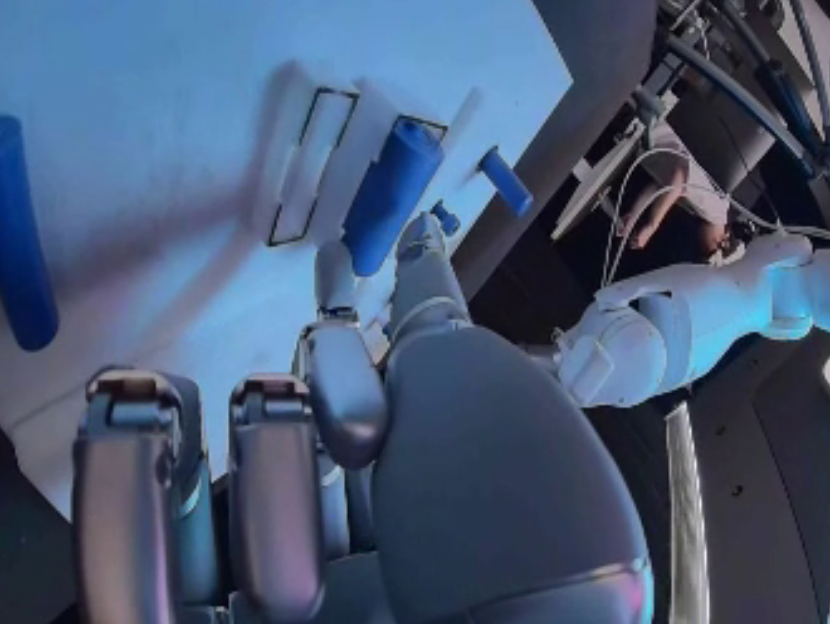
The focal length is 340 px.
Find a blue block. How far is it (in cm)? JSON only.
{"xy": [391, 200], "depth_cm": 13.0}
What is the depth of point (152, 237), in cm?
9.0
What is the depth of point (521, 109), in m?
0.220
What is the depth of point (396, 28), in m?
0.102
